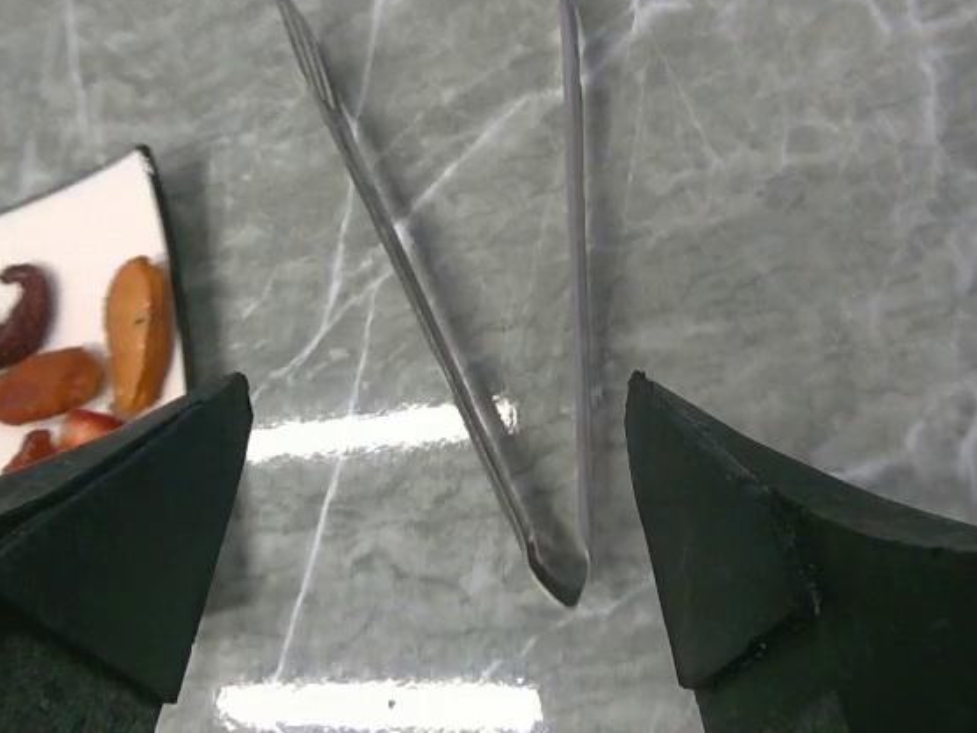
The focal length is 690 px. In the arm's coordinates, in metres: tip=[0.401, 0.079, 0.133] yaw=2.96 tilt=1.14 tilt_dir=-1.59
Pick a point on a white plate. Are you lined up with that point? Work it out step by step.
White plate: at (86, 227)
Spot straight below the gripper: (551, 427)
Offset right in the image: about -0.214 m
Offset up in the image: about 0.095 m
Image right, in the arm's axes = (cos(yaw), sin(yaw)) = (cos(2.96), sin(2.96)) = (-0.984, 0.181)
Image up, in the arm's axes = (-sin(yaw), cos(yaw)) = (-0.181, -0.984)
Move = offset right * image right + offset up * image up = -0.214 * (-0.984, 0.181) + 0.095 * (-0.181, -0.984) = (0.193, -0.132) m
Goal = tip + move = (0.401, 0.079) + (0.193, -0.132) = (0.594, -0.053) m
Distance to move = sqrt(0.193^2 + (-0.132)^2) = 0.234 m
Lined up (within 0.02 m)? 0.234 >= 0.02, so no
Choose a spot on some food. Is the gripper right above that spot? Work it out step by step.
Food: at (44, 385)
Spot straight below the gripper: (551, 427)
Offset right in the image: about -0.224 m
Offset up in the image: about 0.021 m
Image right, in the arm's axes = (cos(yaw), sin(yaw)) = (cos(2.96), sin(2.96)) = (-0.984, 0.181)
Image up, in the arm's axes = (-sin(yaw), cos(yaw)) = (-0.181, -0.984)
Move = offset right * image right + offset up * image up = -0.224 * (-0.984, 0.181) + 0.021 * (-0.181, -0.984) = (0.217, -0.061) m
Goal = tip + move = (0.401, 0.079) + (0.217, -0.061) = (0.618, 0.018) m
Distance to move = sqrt(0.217^2 + (-0.061)^2) = 0.225 m
Lined up (within 0.02 m)? 0.225 >= 0.02, so no
